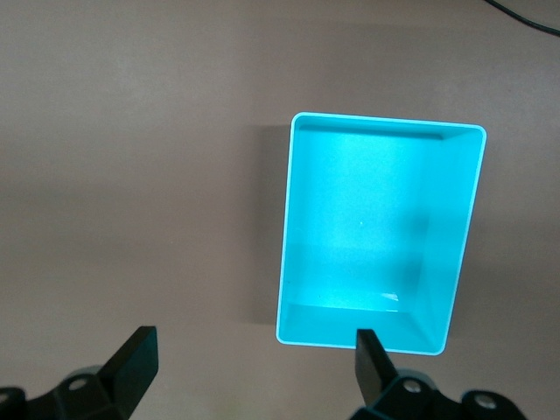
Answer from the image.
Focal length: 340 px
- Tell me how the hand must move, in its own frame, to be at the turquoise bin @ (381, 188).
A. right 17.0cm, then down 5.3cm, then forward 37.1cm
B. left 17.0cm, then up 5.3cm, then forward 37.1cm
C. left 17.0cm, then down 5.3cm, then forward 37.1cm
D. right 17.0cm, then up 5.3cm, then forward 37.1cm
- D. right 17.0cm, then up 5.3cm, then forward 37.1cm
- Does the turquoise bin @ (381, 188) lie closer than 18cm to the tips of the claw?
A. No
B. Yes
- A. No
